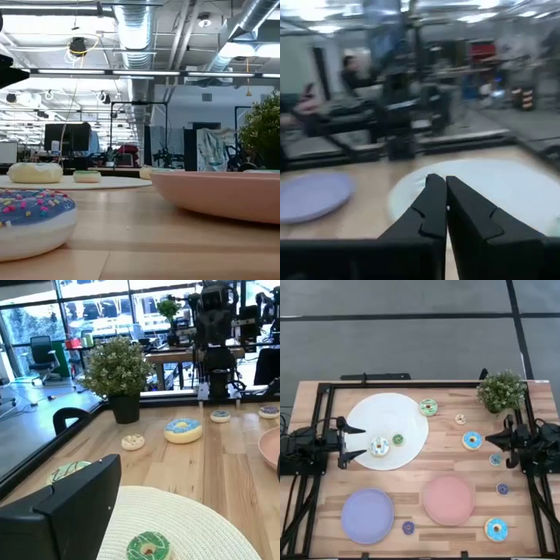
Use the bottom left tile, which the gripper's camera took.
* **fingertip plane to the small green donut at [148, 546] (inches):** 5
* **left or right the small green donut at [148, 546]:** left
